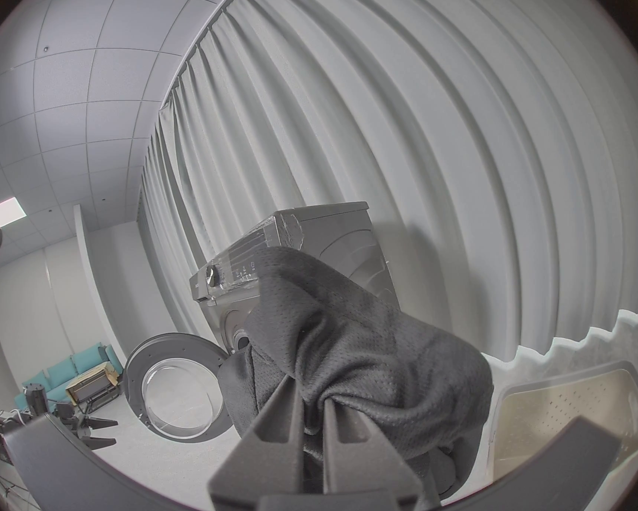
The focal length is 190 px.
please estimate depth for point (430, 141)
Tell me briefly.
The distance from the camera to point (430, 141) is 24.3 in.
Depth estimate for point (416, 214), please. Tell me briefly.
The z-distance from the camera to point (416, 214) is 26.7 in.
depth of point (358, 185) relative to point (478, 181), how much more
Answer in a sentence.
The depth gap between point (478, 181) and the farther point (358, 185) is 8.8 in.
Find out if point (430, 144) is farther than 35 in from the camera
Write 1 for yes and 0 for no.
0
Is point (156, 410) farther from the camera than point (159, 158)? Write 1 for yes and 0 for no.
0
